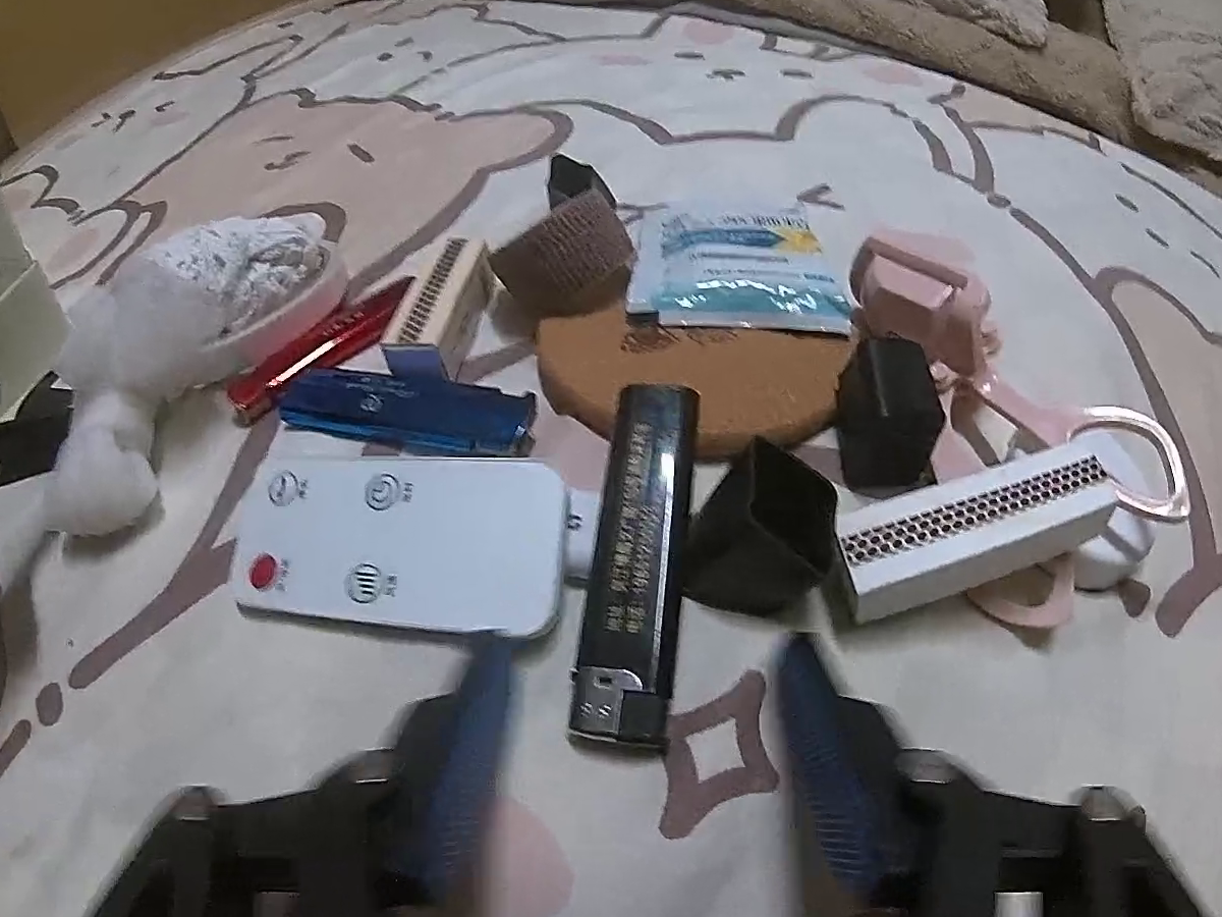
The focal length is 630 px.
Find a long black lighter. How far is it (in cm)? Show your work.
Pixel: (632, 596)
Edges: (592, 561), (678, 569)
Size in pixels = sqrt((678 - 592)**2 + (569 - 561)**2) = 86 px
Physical size ~ 1.7 cm
Depth = focal length * physical size / size in pixels = 630 * 1.7 / 86 = 12.5 cm
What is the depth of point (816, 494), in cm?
12.5
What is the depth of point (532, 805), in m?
0.105
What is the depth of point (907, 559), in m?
0.117
